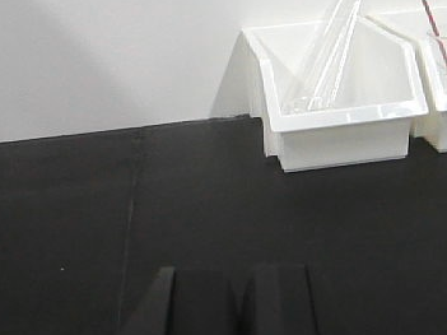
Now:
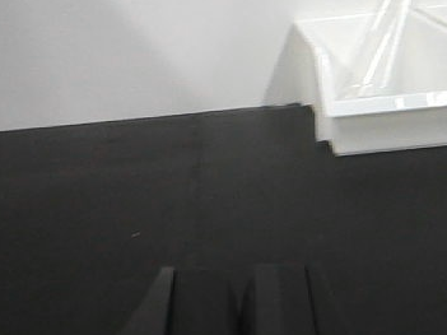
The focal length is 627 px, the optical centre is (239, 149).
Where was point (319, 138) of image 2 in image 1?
[267, 153]
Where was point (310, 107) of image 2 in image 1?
[259, 119]
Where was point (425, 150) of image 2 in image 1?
[377, 165]
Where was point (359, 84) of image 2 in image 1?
[308, 96]
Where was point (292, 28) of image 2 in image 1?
[239, 37]
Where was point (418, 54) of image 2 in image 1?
[368, 63]
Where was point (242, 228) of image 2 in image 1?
[182, 256]
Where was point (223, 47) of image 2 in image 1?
[167, 58]
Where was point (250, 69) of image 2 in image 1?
[196, 80]
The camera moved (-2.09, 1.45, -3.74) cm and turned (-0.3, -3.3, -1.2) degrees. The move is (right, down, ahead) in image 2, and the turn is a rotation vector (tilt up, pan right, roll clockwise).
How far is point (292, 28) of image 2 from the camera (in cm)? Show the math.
Same point in image 1: (239, 37)
Lens distortion: small
Without the rotation = (239, 37) rotated by (0.3, 3.3, 1.2) degrees = (278, 34)
Disparity in x = 278 − 292 = -14 px
Pixels from centre = 278 − 239 = 39 px
Depth = (focal length × move right − pixels from centre × move ahead) ÷ disparity = (627 × (-2.09) − 39 × (-3.74)) ÷ (-14) = (-1310.43 − (-145.86)) ÷ (-14) = -1164.57 ÷ (-14) = 83.2 cm
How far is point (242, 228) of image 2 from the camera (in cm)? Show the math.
Same point in image 1: (182, 256)
Lens distortion: small
Without the rotation = (182, 256) rotated by (0.3, 3.3, 1.2) degrees = (216, 251)
Disparity in x = 216 − 242 = -26 px
Pixels from centre = 216 − 239 = -23 px
Depth = (focal length × move right − pixels from centre × move ahead) ÷ disparity = (627 × (-2.09) − (-23) × (-3.74)) ÷ (-26) = (-1310.43 − 86.02) ÷ (-26) = -1396.45 ÷ (-26) = 53.7 cm
